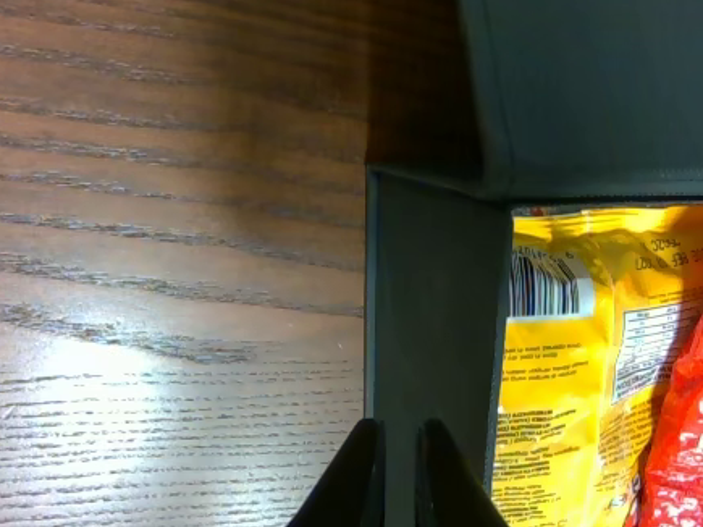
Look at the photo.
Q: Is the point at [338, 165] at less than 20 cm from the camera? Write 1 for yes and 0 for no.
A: 1
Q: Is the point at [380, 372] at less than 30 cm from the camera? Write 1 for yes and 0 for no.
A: 1
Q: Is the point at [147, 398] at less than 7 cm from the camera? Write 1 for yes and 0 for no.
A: 0
